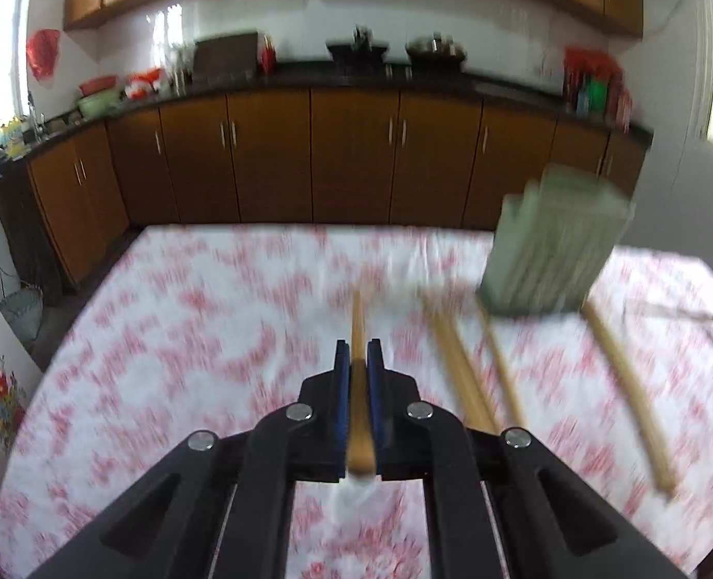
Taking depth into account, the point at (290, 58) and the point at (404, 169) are 1.0 m apart.
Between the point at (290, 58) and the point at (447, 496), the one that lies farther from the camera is the point at (290, 58).
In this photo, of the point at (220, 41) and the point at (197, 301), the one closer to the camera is the point at (197, 301).
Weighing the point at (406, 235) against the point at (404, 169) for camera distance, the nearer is the point at (406, 235).
